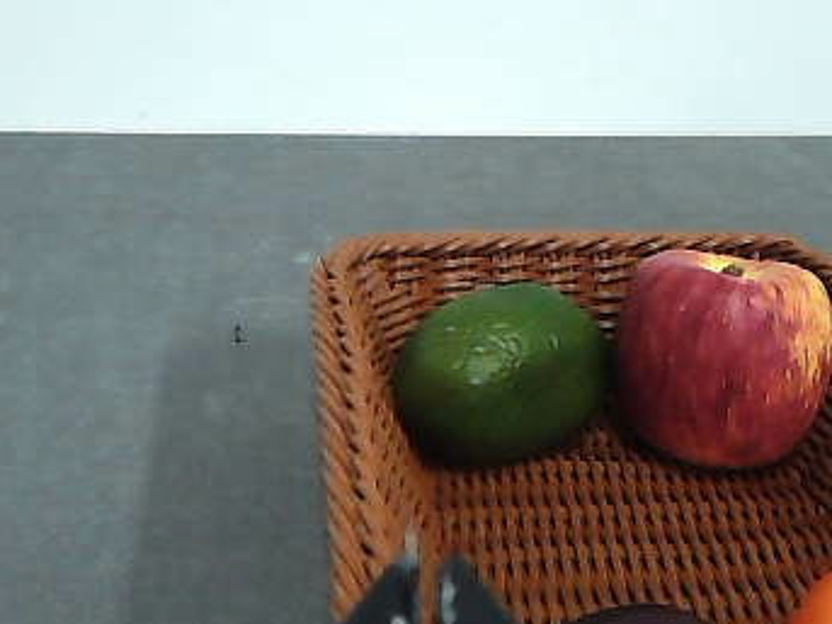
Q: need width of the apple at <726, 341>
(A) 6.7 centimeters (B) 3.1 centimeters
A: A
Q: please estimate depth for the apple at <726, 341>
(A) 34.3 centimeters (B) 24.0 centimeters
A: A
